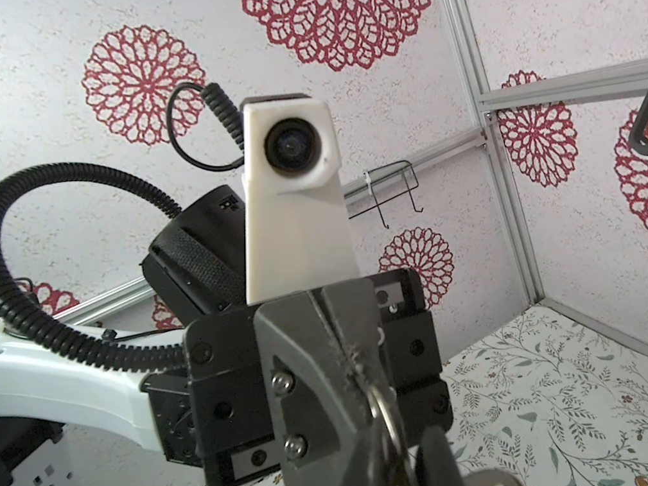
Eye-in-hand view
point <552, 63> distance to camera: 0.607 m
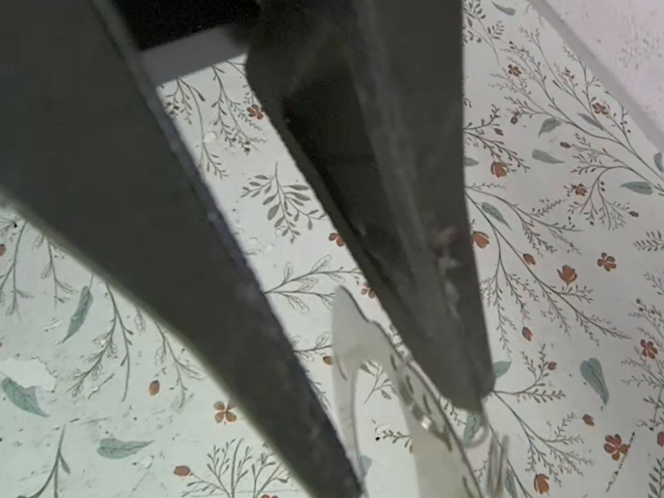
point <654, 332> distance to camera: 0.434 m
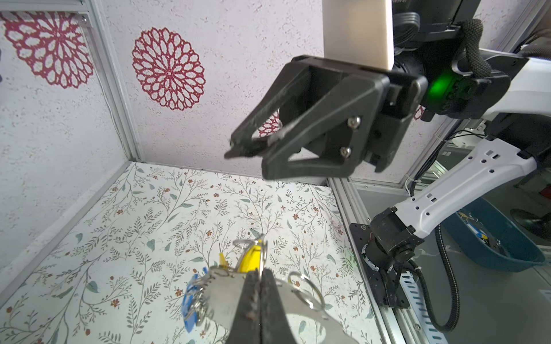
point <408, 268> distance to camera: 0.485 m
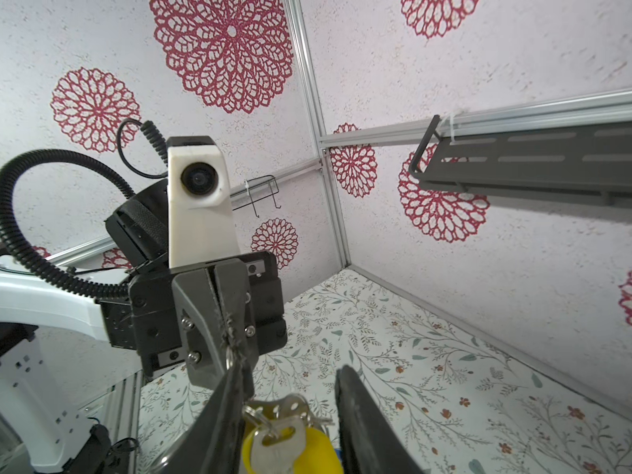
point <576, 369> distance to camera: 0.510 m
